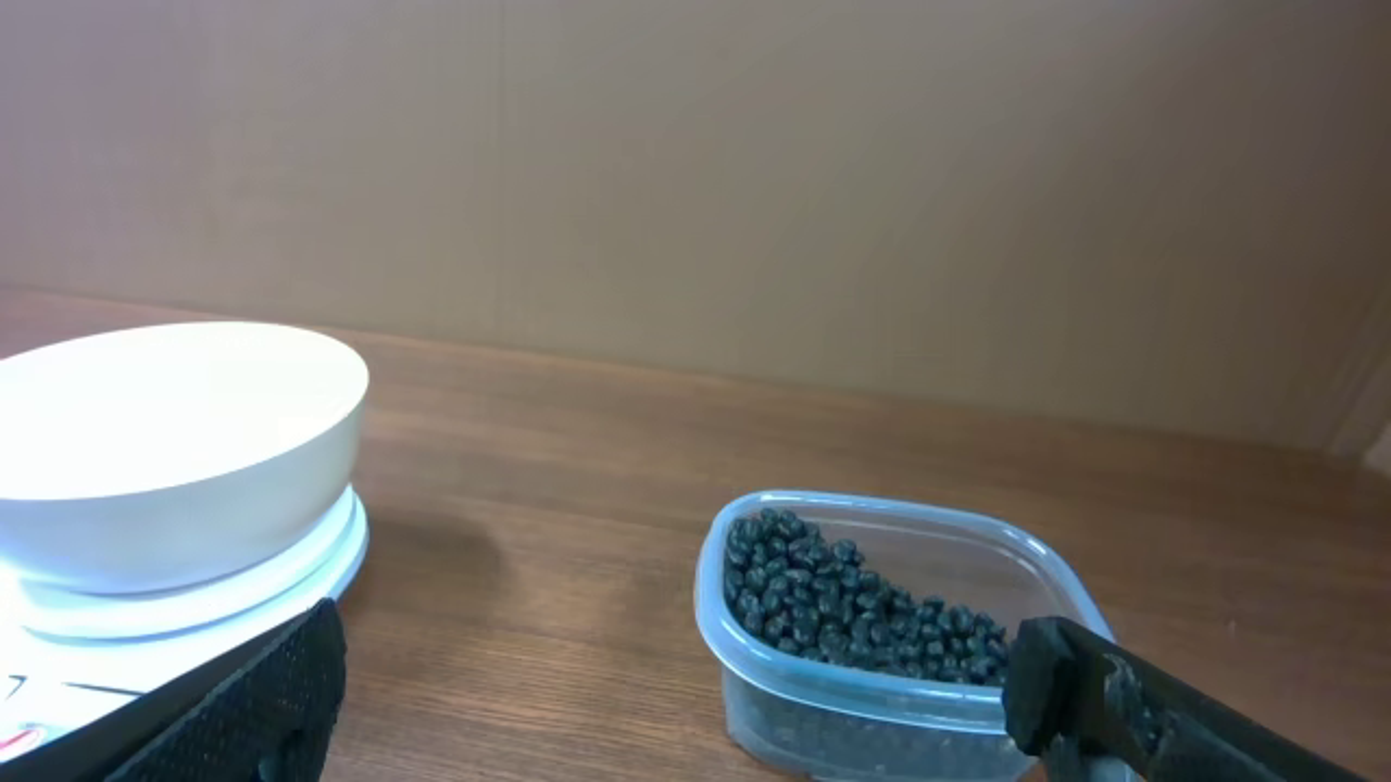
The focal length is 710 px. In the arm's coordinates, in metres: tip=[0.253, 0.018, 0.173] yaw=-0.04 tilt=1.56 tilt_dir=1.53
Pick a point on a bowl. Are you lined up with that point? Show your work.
Bowl: at (181, 424)
Going straight down, the gripper lands: below the picture
Error right in the picture ~ -0.261 m
Error up in the picture ~ 0.254 m
Picture right, in the arm's axes = (cos(yaw), sin(yaw)) = (cos(-0.04), sin(-0.04)) = (0.999, -0.040)
Picture up, in the arm's axes = (-sin(yaw), cos(yaw)) = (0.040, 0.999)
Move = error right * picture right + error up * picture up = -0.261 * (0.999, -0.040) + 0.254 * (0.040, 0.999) = (-0.251, 0.264) m
New position = tip + move = (0.253, 0.018) + (-0.251, 0.264) = (0.002, 0.282) m
Length of the move = sqrt((-0.251)**2 + 0.264**2) = 0.364 m
Lined up (within 0.02 m)? 0.364 >= 0.02, so no
